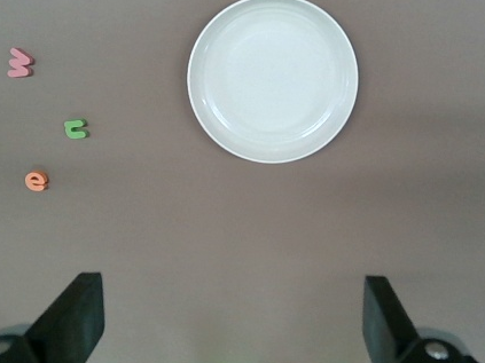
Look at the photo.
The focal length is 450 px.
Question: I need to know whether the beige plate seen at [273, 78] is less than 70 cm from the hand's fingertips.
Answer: Yes

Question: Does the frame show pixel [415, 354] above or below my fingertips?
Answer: Below

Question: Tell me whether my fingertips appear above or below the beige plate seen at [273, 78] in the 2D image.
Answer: Below

